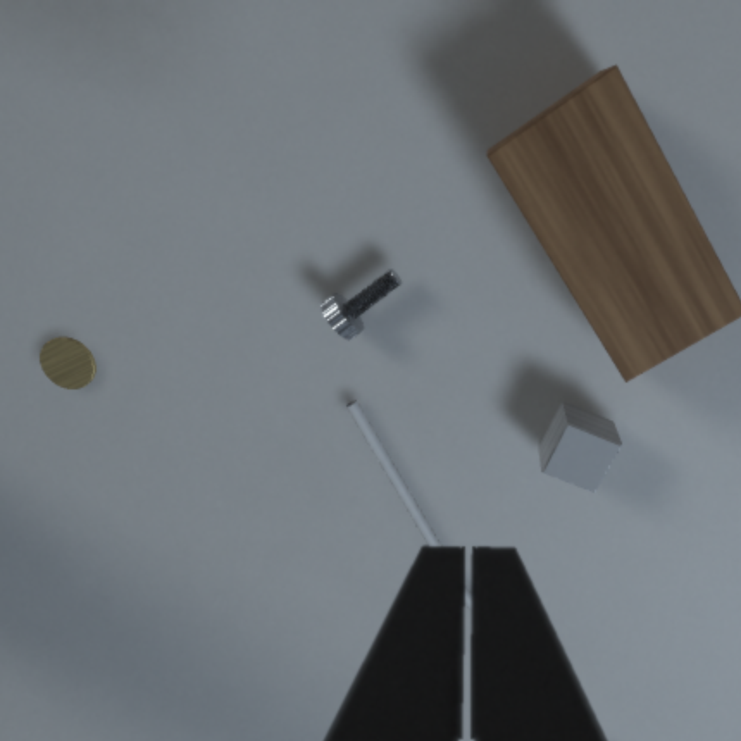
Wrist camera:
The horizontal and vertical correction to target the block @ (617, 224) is 3.8cm to the right and 4.1cm up.
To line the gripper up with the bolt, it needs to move 3.6cm to the left.
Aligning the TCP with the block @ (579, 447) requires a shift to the right.
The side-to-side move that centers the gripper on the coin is 13.4cm to the left.
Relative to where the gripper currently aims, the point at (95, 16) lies 10.5cm to the left and 9.0cm up.
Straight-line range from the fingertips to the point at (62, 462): 19.4cm.
